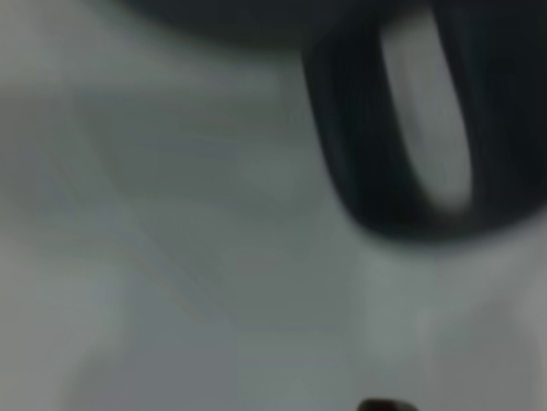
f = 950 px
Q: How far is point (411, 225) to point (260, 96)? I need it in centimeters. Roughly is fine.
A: 4cm
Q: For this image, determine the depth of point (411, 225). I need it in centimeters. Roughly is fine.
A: 20cm
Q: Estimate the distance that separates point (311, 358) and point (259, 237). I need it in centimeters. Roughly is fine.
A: 3cm
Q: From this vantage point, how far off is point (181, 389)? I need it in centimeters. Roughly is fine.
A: 19cm
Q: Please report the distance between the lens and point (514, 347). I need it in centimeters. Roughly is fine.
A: 21cm
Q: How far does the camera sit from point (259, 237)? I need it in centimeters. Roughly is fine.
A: 19cm
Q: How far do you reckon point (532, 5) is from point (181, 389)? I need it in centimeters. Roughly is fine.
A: 11cm
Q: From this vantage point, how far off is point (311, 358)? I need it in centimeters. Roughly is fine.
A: 20cm
